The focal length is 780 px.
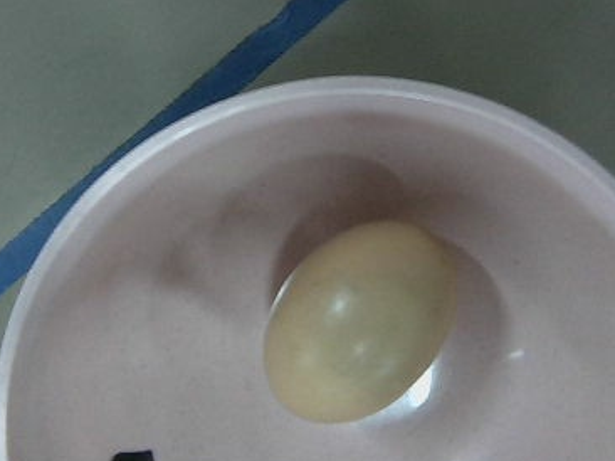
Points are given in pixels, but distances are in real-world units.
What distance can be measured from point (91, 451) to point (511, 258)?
0.115 metres

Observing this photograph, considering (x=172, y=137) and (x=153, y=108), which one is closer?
(x=172, y=137)

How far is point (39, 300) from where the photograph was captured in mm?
161

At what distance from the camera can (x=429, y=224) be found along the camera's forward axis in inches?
8.32

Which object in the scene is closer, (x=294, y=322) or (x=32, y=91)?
(x=294, y=322)

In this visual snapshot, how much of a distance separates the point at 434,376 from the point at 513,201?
0.061 m

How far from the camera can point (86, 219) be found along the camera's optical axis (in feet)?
0.518

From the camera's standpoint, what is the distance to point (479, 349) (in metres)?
0.218

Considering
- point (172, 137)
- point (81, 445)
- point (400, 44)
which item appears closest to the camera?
point (172, 137)

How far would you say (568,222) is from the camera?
177 mm

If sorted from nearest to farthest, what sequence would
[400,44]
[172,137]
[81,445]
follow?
[172,137], [81,445], [400,44]

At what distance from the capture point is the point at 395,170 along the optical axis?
0.199m

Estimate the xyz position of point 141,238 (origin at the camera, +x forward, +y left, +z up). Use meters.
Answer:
(0.179, 0.038, -0.002)

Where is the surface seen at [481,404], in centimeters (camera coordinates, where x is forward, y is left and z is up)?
(22.0, -4.9, -4.9)

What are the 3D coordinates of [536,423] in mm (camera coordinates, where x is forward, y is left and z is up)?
(209, -61, -51)

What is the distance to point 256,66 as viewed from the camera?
21.9 cm

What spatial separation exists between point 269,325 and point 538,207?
0.075 meters

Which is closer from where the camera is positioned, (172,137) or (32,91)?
(172,137)

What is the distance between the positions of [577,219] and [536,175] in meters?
0.015

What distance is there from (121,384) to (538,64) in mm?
141

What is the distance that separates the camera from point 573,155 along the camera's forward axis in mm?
150

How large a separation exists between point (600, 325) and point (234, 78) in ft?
0.386

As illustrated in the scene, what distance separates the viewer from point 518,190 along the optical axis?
0.181 m
